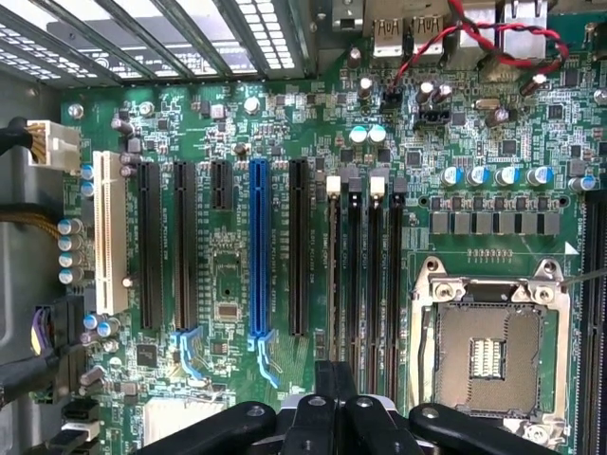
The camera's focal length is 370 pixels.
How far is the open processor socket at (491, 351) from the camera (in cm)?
18.3
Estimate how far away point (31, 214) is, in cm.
19.3
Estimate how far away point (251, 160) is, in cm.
18.8
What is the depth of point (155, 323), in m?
0.201
